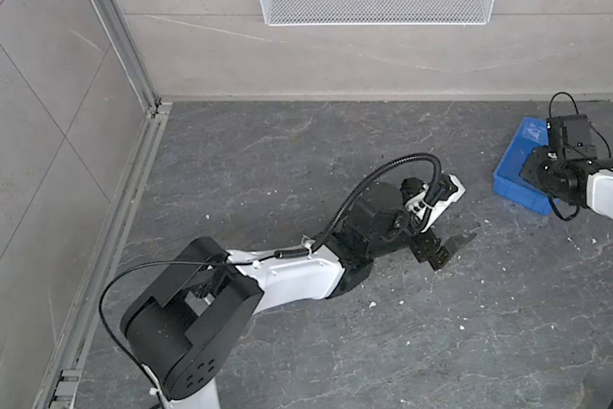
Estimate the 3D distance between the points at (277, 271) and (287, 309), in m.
0.383
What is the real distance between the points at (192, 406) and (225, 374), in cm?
29.2
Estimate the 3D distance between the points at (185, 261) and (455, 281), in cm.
56.7
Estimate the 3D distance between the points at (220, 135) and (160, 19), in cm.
28.4
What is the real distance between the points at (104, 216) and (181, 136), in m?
0.233
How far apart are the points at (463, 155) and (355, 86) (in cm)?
32.1
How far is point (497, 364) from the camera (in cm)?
84.4
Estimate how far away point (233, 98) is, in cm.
125.9
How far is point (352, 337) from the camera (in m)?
0.871
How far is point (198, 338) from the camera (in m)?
0.468
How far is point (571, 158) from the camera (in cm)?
77.2
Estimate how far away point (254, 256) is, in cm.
55.4
